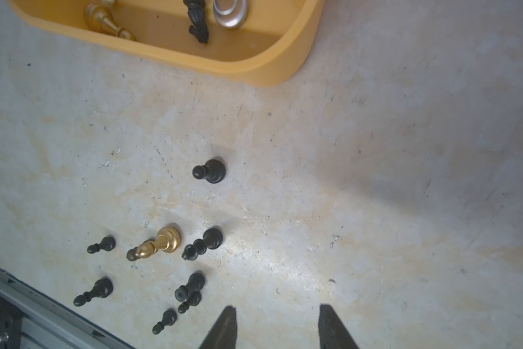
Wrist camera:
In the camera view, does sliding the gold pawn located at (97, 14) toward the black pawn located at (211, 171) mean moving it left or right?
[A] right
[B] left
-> A
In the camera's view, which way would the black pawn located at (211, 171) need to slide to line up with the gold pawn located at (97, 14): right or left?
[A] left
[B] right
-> A
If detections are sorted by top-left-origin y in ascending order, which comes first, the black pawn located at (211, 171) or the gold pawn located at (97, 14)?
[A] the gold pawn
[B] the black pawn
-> A
